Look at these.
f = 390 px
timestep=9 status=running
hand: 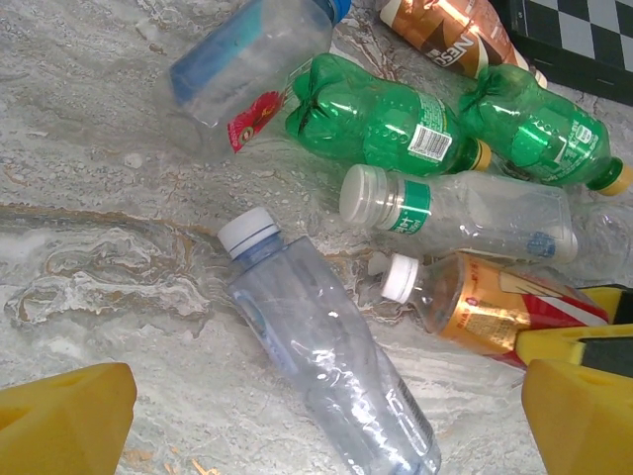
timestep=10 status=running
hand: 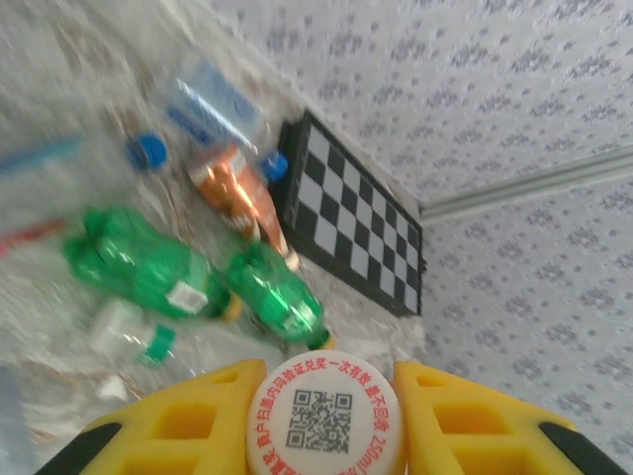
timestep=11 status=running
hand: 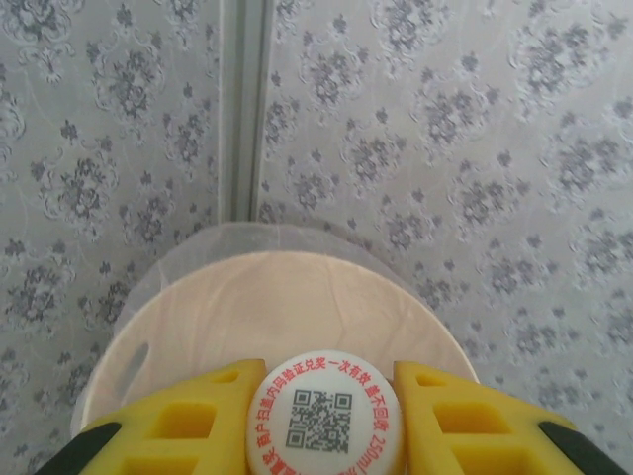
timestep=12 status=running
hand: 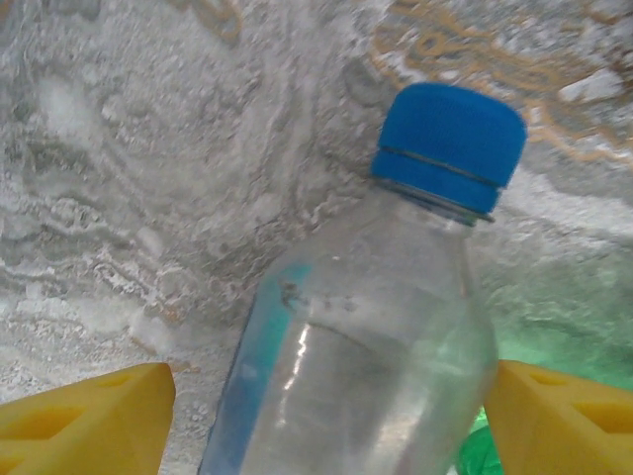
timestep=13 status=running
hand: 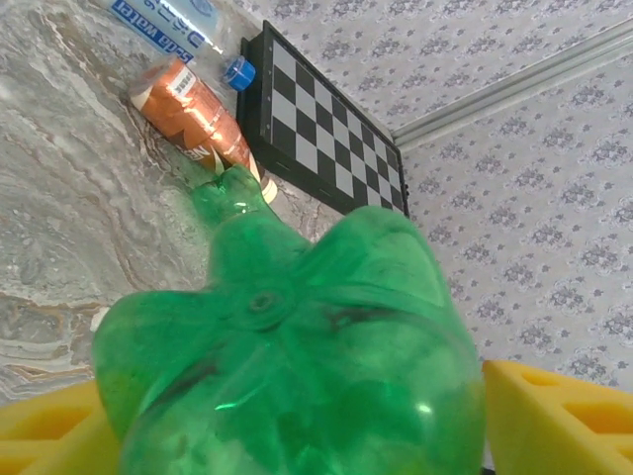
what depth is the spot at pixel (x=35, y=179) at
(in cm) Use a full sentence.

In camera coordinates, the spot at pixel (x=35, y=179) has a depth of 26.1 centimeters.

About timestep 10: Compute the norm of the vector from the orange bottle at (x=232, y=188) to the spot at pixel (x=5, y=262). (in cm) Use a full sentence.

distance from the orange bottle at (x=232, y=188) to the spot at pixel (x=5, y=262) is roughly 18.3 centimeters

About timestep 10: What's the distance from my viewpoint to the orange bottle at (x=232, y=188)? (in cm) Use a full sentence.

From the lens, the orange bottle at (x=232, y=188) is about 37.2 centimeters away.

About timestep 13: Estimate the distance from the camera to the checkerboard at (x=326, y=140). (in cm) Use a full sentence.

Relative to the camera, the checkerboard at (x=326, y=140) sits at a depth of 52.0 centimeters.

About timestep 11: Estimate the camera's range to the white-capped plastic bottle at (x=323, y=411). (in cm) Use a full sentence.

The white-capped plastic bottle at (x=323, y=411) appears at a camera distance of 7.5 centimeters.

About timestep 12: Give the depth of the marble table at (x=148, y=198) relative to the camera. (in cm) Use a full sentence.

From the lens, the marble table at (x=148, y=198) is about 12.5 centimeters away.

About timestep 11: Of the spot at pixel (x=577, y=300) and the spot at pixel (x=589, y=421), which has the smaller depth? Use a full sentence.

Of the spot at pixel (x=589, y=421) and the spot at pixel (x=577, y=300), the one nearer the lens is the spot at pixel (x=577, y=300).

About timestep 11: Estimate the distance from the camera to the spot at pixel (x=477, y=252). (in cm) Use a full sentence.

From where the picture was taken, the spot at pixel (x=477, y=252) is about 39.7 centimeters away.

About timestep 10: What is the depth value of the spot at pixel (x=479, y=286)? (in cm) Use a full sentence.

From the look of it, the spot at pixel (x=479, y=286) is 80.2 centimeters from the camera.

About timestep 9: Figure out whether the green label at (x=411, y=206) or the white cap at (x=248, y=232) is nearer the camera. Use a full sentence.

Of the green label at (x=411, y=206) and the white cap at (x=248, y=232), the one nearer the lens is the white cap.

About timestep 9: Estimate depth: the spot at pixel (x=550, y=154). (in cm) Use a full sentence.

Seen from the camera, the spot at pixel (x=550, y=154) lies at a depth of 30.3 centimeters.

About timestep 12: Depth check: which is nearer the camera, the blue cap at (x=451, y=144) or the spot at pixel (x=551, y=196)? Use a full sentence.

The nearer to the camera, of the blue cap at (x=451, y=144) and the spot at pixel (x=551, y=196), is the blue cap at (x=451, y=144).

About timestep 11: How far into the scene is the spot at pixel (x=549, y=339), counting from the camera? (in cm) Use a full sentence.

The distance between the camera and the spot at pixel (x=549, y=339) comes out to 41.2 centimeters.

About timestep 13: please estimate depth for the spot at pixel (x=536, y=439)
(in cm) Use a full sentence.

The distance between the camera and the spot at pixel (x=536, y=439) comes out to 6.8 centimeters.

